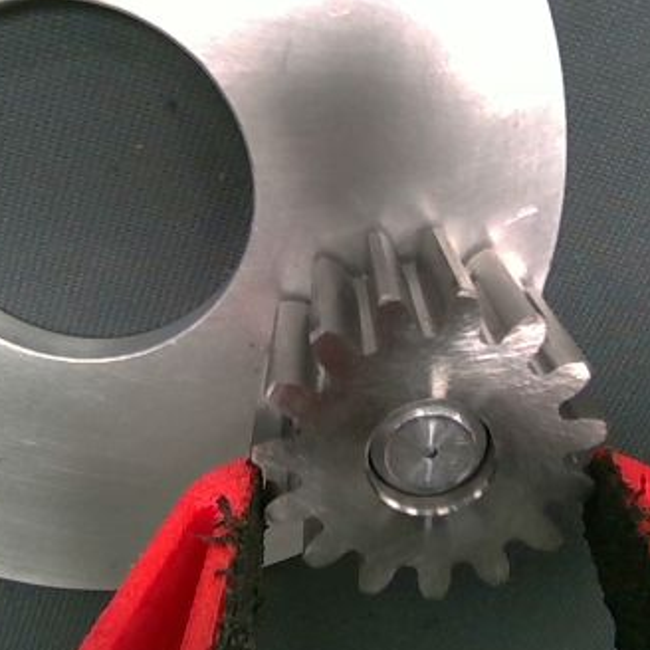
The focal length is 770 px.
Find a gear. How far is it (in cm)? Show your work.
Pixel: (425, 373)
Edges: (266, 388), (597, 443)
Apparent size = sqrt((597 - 266)^2 + (443 - 388)^2) = 336 px
True size ≈ 3.8 cm
Distance = focal length * true size / apparent size = 770 * 3.8 / 336 = 8.7 cm
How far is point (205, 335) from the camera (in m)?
0.11
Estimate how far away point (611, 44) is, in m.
0.10
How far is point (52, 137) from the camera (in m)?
0.10
